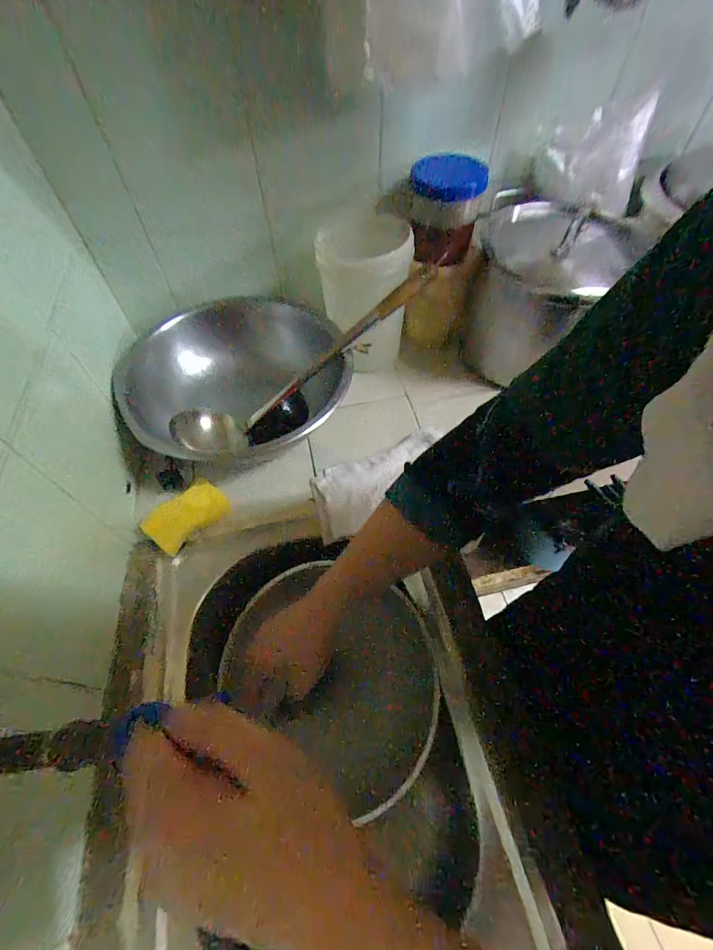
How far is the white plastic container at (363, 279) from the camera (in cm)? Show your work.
Endpoints: (365, 203), (365, 372)
Actual span ≈ 31.4 cm
Apparent span = 372 − 203 = 169 px
Focal length ≈ 390 px
Depth = focal length × actual span ÷ apparent span = 390 × 31.4 ÷ 169 = 72.5 cm
